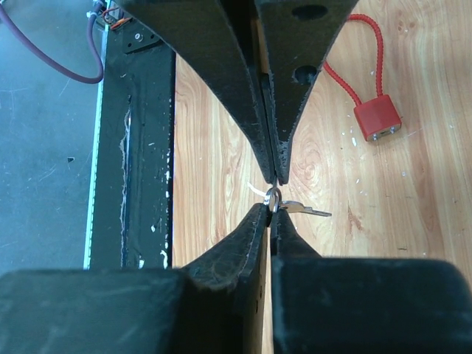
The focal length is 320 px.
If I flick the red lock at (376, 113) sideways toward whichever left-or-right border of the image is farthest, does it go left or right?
Left
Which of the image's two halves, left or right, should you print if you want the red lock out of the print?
Left
